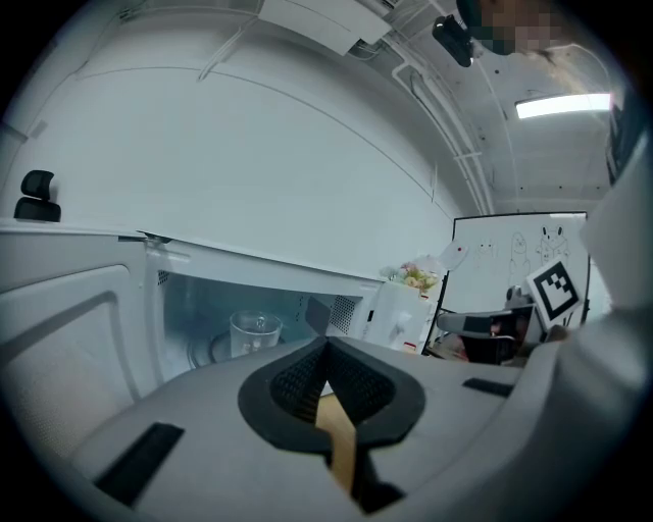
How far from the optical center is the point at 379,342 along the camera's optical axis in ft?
0.843

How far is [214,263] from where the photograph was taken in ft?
0.452

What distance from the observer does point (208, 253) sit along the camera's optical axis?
133mm

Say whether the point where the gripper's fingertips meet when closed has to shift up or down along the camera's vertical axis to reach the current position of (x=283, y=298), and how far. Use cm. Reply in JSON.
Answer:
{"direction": "down", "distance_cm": 6.0}

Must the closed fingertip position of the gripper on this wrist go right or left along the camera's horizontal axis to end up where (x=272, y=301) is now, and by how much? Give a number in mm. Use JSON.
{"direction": "left", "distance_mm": 166}

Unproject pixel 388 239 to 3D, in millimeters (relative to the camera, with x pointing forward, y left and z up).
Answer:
(1391, -591, 210)

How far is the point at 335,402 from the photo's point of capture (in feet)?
0.801

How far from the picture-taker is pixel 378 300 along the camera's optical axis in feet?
0.905

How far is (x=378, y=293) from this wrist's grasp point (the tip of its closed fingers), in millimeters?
187

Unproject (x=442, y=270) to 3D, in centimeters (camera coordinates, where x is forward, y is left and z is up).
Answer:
(132.8, -116.6, -9.6)

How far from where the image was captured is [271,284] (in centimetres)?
17.3

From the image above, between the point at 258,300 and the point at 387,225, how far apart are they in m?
1.303

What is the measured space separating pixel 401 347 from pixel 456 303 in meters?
1.313

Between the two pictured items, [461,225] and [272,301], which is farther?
[461,225]

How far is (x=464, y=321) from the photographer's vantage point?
0.153m

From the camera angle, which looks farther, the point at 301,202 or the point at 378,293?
the point at 301,202

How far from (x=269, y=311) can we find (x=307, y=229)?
26.55 inches

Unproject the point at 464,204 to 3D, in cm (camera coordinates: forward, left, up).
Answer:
(253.4, -298.4, 122.4)

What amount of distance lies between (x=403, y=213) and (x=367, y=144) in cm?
77.7

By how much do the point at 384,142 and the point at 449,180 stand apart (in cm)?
177.0

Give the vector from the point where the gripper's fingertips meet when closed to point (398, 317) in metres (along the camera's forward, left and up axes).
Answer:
(0.159, -0.130, -0.055)

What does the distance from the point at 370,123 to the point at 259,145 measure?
114.8cm

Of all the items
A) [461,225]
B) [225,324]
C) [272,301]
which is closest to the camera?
[225,324]

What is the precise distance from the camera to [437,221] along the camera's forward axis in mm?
1897

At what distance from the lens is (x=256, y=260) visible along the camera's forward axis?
0.159 meters

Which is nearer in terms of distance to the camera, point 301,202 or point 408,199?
point 301,202

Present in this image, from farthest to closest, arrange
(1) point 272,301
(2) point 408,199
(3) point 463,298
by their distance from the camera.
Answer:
(2) point 408,199, (3) point 463,298, (1) point 272,301
